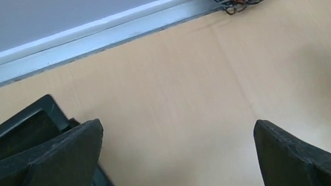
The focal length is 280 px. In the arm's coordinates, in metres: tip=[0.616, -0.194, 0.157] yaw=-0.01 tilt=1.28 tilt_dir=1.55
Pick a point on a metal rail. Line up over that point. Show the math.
Metal rail: at (87, 37)
Spot straight below the gripper: (179, 163)
Error right in the image ≈ -0.103 m
Error up in the image ≈ 0.139 m
Image right, in the arm's axes = (cos(yaw), sin(yaw)) = (cos(-0.01), sin(-0.01)) = (1.000, -0.010)
Image up, in the arm's axes = (-sin(yaw), cos(yaw)) = (0.010, 1.000)
Move = error right * image right + error up * image up = -0.103 * (1.000, -0.010) + 0.139 * (0.010, 1.000) = (-0.102, 0.140) m
Goal = tip + move = (0.616, -0.194) + (-0.102, 0.140) = (0.514, -0.054) m
Distance to move = sqrt((-0.102)^2 + 0.140^2) = 0.173 m
Lined up before the move (within 0.02 m)? 0.173 >= 0.02, so no
